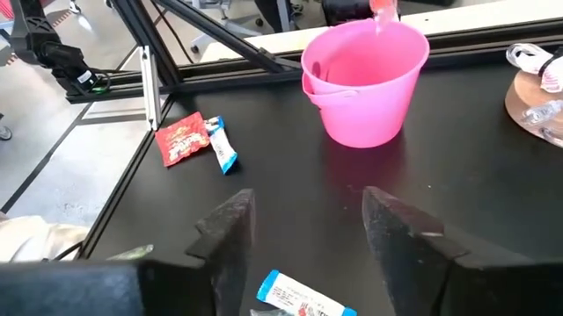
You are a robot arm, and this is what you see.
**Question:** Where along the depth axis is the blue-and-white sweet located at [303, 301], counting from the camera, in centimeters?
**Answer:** 27.4

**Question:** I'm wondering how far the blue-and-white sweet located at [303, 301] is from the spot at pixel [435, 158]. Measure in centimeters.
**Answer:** 23.5

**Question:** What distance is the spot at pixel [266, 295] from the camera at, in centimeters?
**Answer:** 28.8

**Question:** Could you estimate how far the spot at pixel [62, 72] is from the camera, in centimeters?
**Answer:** 59.4

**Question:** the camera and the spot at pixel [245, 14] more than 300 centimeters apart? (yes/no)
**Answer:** No

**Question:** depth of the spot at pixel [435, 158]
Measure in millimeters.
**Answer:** 356

